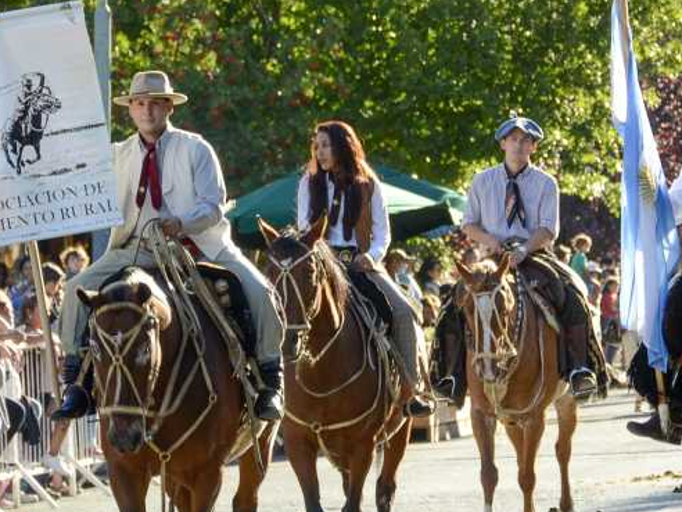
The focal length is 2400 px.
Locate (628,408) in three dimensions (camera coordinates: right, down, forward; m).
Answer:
(3.89, 2.06, 32.35)

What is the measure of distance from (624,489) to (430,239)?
17378 mm

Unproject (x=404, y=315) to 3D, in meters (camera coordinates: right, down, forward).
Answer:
(0.37, 0.35, 13.93)

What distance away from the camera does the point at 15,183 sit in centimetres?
1574

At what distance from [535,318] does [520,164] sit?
1.06m

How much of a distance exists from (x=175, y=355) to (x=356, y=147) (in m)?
2.99

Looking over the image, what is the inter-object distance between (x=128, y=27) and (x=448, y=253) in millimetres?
6035

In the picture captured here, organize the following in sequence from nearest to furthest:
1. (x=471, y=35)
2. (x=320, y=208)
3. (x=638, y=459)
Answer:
(x=320, y=208) < (x=638, y=459) < (x=471, y=35)

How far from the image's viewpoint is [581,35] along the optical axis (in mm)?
36078

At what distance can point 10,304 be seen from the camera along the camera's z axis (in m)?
23.7

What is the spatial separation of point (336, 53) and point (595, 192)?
191 inches

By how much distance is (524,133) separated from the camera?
50.9ft

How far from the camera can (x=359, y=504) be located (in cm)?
1323

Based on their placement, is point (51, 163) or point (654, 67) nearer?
point (51, 163)

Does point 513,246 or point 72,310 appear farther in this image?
point 513,246

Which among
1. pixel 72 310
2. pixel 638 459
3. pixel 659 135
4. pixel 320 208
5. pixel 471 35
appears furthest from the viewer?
pixel 659 135

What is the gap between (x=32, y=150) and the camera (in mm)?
15711

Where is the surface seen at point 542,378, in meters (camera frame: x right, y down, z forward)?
(1.33, 0.80, 15.74)

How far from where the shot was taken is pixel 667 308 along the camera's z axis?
11.9 metres

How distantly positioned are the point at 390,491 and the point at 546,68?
2301cm

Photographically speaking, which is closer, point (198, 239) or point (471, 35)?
point (198, 239)

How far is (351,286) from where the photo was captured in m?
13.5

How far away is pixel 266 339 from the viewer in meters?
11.9
